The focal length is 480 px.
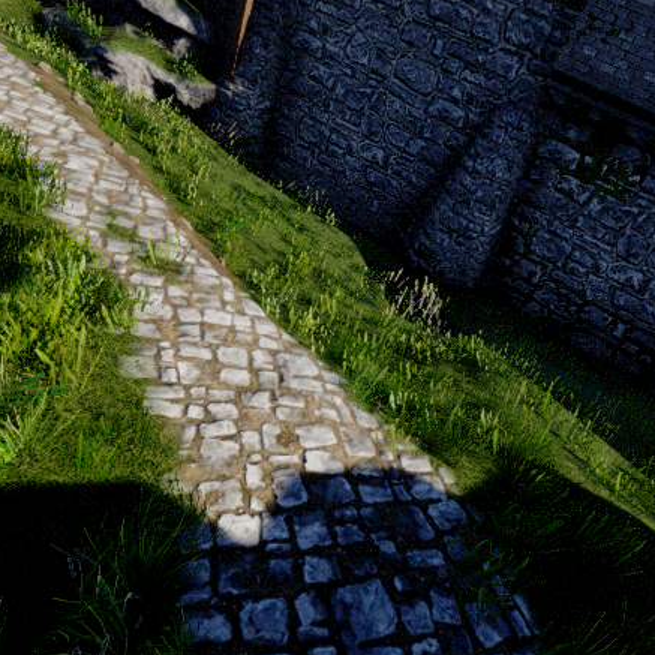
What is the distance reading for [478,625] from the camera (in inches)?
155

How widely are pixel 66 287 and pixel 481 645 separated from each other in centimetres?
506

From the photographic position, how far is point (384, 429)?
556cm

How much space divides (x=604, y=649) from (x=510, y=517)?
1.24m

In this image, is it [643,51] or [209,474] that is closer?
[209,474]

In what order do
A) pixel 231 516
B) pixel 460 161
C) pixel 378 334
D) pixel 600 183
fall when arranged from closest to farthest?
pixel 231 516
pixel 378 334
pixel 600 183
pixel 460 161

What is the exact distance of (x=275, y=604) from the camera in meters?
3.63

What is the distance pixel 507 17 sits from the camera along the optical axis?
11.6 metres

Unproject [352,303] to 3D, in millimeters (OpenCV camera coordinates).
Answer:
(519, -480, 9316)

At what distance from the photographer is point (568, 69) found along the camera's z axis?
11.0 meters

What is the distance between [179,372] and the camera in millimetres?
5149

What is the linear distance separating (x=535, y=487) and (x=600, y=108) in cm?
1035

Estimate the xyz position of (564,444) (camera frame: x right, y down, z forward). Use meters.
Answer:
(3.36, 1.65, 6.56)

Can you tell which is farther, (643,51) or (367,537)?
(643,51)

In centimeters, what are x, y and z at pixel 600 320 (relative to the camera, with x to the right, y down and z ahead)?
(804, -22, 1336)

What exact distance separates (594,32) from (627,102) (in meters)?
1.85

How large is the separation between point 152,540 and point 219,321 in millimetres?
2933

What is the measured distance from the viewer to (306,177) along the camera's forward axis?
1651cm

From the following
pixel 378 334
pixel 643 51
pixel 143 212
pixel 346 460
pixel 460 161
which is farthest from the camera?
pixel 460 161

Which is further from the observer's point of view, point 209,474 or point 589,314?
point 589,314

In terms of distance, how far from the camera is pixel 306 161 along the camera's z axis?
16.3 m

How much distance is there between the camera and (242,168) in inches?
587

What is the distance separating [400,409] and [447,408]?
3.27ft
